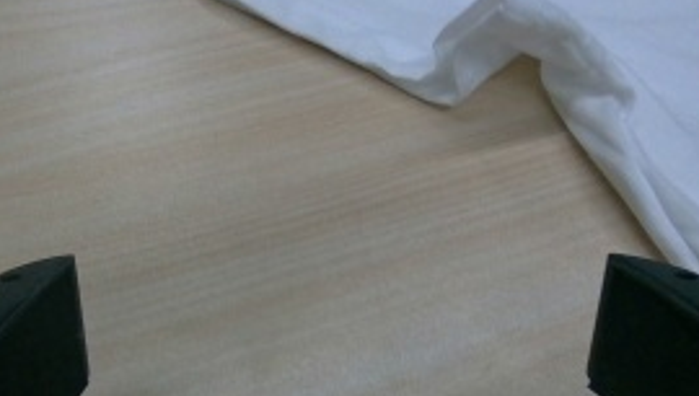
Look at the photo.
Q: Is the point at (384,304) farther from the camera than the point at (221,115), or is it the other way around?
[A] the point at (384,304)
[B] the point at (221,115)
A: [B]
Q: Is the point at (524,392) farther from the camera than the point at (521,104), or is it the other way around?
[A] the point at (524,392)
[B] the point at (521,104)
A: [B]
Q: Distance, the point at (521,104) to the point at (524,392)?
[A] 3.5 inches
[B] 1.7 inches
A: [A]
Q: For this image, determine the depth of the point at (379,138).
[A] 3.8 inches
[B] 10.0 inches
[C] 6.2 inches
A: [C]
Q: distance from the point at (221,115) to the point at (425,120)?
[A] 1.1 inches
[B] 2.3 inches
[C] 4.8 inches
[D] 10.3 inches
A: [B]
Q: The point at (425,120): more than 3.1 inches from the lens or not?
[A] Yes
[B] No
A: [A]
